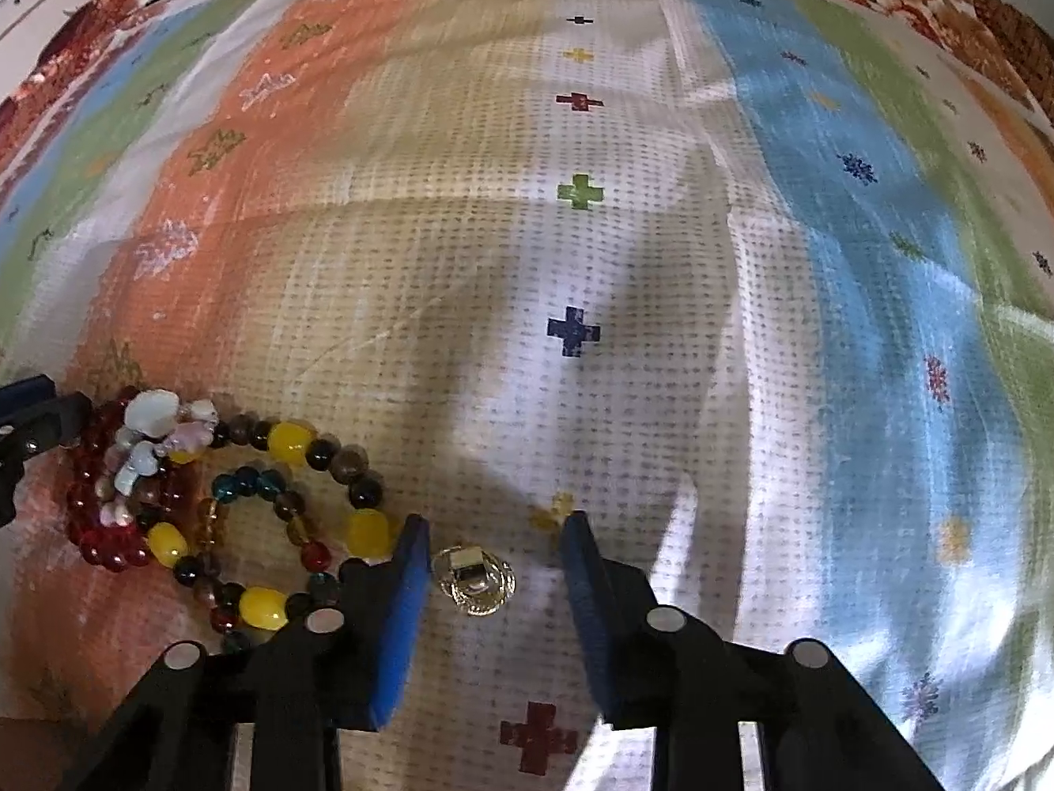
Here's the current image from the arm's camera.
| the gold charm - width | 2.1 cm. |
| depth of the gold charm | 11.9 cm. |
